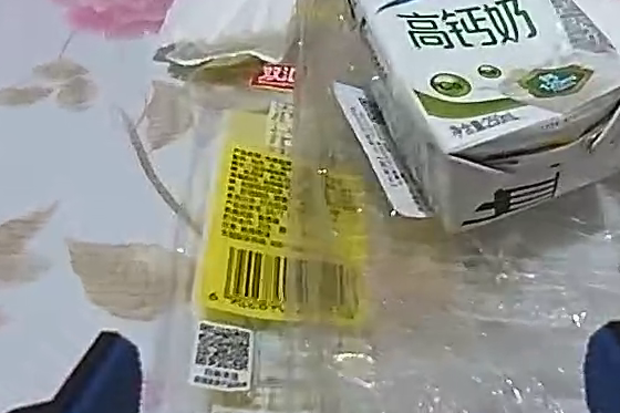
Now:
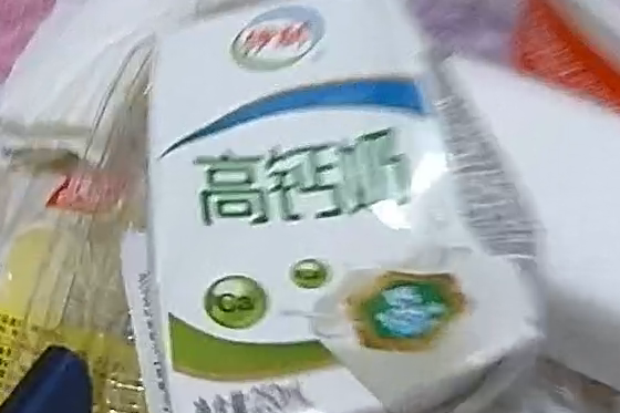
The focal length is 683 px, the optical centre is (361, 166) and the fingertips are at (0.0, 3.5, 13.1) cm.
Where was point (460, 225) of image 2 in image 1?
[570, 45]
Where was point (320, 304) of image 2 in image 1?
[502, 83]
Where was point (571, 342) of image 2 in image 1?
out of view
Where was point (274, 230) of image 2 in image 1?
[459, 51]
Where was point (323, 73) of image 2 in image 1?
out of view
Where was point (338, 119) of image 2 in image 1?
out of view
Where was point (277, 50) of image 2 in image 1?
out of view
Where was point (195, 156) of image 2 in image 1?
[396, 14]
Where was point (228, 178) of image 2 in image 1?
[421, 25]
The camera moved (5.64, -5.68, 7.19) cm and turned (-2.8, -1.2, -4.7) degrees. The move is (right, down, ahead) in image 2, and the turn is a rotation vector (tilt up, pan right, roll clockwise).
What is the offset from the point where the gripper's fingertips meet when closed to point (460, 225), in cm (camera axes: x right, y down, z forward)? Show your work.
Same point in image 1: (570, 45)
Lens distortion: small
Corrected for the turn = (570, 45) rotated by (2.8, 1.2, 4.7) degrees = (599, 28)
Parallax in y = 28 − 225 = -197 px
Pixels from centre = 28 − 166 = -138 px
Depth = (focal length × move down − pixels from centre × move ahead) ÷ parallax = (683 × (-5.68) − (-138) × 7.19) ÷ (-197) = (-3879.44 − (-992.22)) ÷ (-197) = -2887.22 ÷ (-197) = 14.7 cm
Right of the camera = (x − centre x) × depth ÷ focal length = (460 − 361) × 14.7 ÷ 683 = 2.1 cm
Down from the camera = (y − centre y) × depth ÷ focal length = (225 − 166) × 14.7 ÷ 683 = 1.3 cm
From the fingertips = (right, down, depth) − fingertips = (2.1, 1.3, 14.7) − (0.0, 3.5, 13.1) = (2.1, -2.2, 1.6) cm
Is that point where the fingertips would close? no
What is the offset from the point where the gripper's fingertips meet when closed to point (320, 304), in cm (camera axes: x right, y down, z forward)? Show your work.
Same point in image 1: (502, 83)
Lens distortion: small
Corrected for the turn = (502, 83) rotated by (2.8, 1.2, 4.7) degrees = (526, 61)
Parallax in y = 61 − 304 = -243 px
Pixels from centre = 61 − 166 = -105 px
Depth = (focal length × move down − pixels from centre × move ahead) ÷ parallax = (683 × (-5.68) − (-105) × 7.19) ÷ (-243) = (-3879.44 − (-754.95)) ÷ (-243) = -3124.49 ÷ (-243) = 12.9 cm
Right of the camera = (x − centre x) × depth ÷ focal length = (320 − 361) × 12.9 ÷ 683 = -0.8 cm
Down from the camera = (y − centre y) × depth ÷ focal length = (304 − 166) × 12.9 ÷ 683 = 2.6 cm
From the fingertips = (right, down, depth) − fingertips = (-0.8, 2.6, 12.9) − (0.0, 3.5, 13.1) = (-0.8, -0.9, -0.2) cm
Is that point where the fingertips would close? yes
